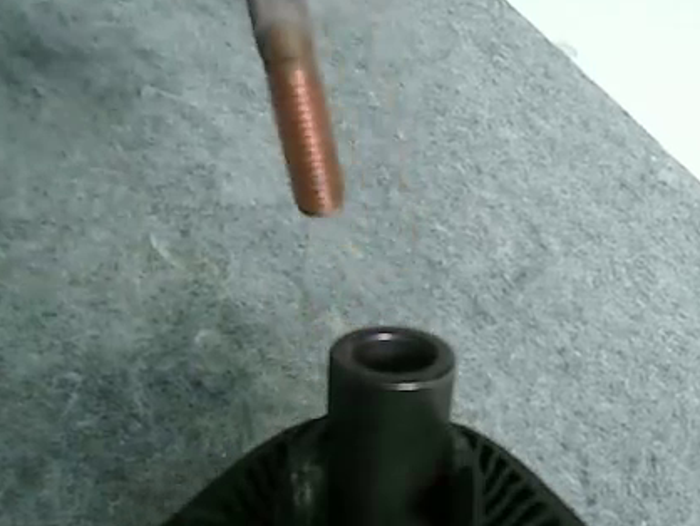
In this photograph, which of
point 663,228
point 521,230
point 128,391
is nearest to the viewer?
point 128,391

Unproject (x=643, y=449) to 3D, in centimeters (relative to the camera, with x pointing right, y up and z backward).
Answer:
(10.9, -7.0, -27.0)

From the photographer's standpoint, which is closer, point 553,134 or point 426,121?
point 426,121

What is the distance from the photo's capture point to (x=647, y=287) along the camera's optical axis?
1.107 feet

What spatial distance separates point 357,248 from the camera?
0.275 m

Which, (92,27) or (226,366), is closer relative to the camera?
(226,366)

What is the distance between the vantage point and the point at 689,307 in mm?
341

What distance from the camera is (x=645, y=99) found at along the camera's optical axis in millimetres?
432

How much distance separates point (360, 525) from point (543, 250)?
22.6cm

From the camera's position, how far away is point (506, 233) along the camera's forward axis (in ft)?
1.046

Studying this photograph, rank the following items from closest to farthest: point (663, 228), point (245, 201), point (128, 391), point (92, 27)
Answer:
point (128, 391) → point (245, 201) → point (92, 27) → point (663, 228)

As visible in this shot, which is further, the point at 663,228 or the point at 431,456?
the point at 663,228

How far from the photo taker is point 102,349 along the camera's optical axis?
0.211 metres

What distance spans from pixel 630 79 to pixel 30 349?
0.361 meters

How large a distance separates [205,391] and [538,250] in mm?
166

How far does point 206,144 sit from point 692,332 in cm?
22.5

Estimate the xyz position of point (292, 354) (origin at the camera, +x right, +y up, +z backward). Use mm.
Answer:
(-18, -28, -234)

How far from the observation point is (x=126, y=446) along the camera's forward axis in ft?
0.644

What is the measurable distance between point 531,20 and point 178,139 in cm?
27.3

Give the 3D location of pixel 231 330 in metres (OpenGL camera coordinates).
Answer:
(-0.035, -0.021, -0.231)

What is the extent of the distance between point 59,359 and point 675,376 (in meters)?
0.236

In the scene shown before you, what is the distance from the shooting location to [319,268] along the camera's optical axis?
0.262m

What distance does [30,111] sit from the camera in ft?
0.830
